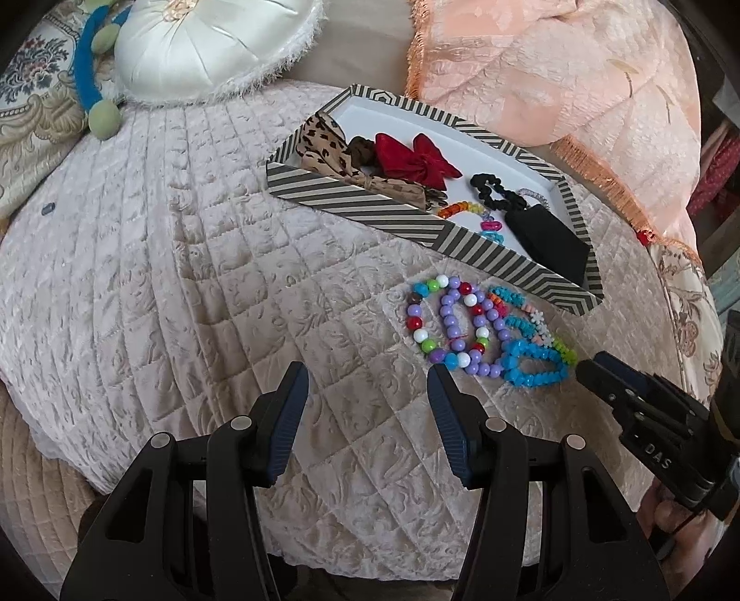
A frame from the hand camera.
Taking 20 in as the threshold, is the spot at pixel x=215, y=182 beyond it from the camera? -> nope
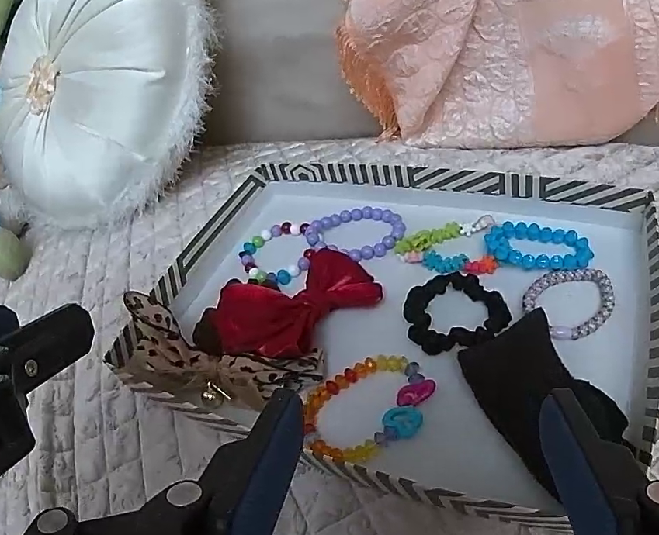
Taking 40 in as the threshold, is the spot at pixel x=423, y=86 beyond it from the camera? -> nope
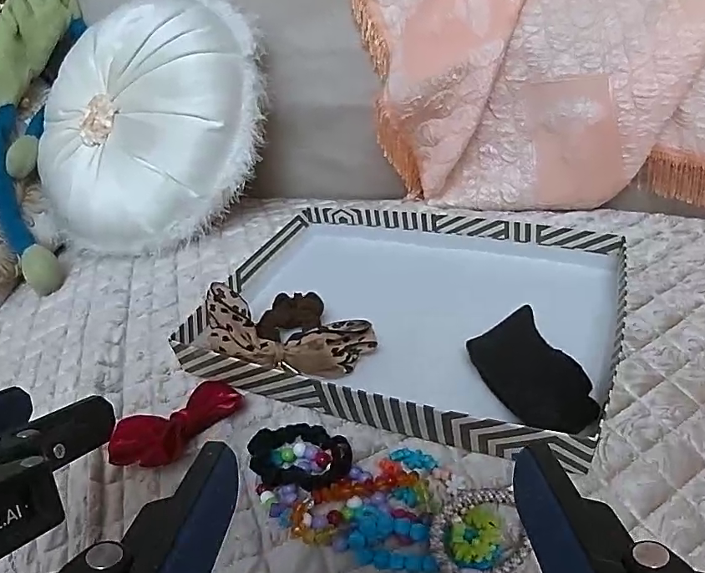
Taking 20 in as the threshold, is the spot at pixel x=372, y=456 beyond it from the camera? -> nope
